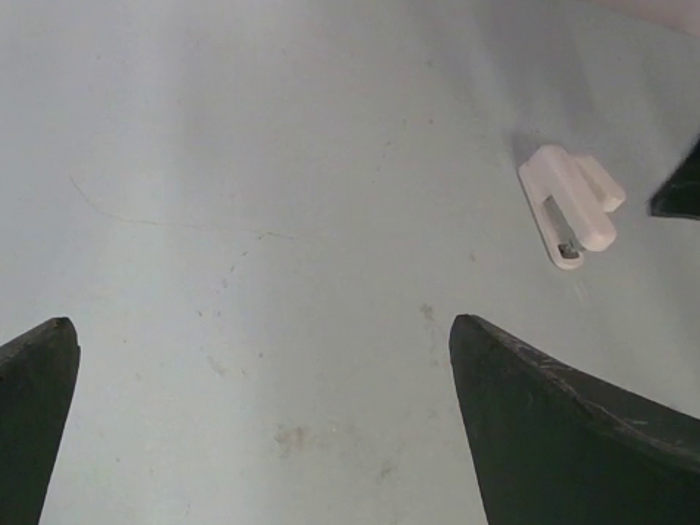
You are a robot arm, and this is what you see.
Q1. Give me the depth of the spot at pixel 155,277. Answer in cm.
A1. 40.6 cm

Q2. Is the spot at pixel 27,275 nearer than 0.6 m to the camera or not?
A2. yep

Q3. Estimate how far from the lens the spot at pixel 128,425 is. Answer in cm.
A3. 36.1 cm

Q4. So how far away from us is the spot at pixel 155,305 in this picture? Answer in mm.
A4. 399 mm

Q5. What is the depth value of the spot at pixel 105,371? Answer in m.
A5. 0.368 m

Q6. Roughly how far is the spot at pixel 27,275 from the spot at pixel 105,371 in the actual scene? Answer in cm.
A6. 7.8 cm

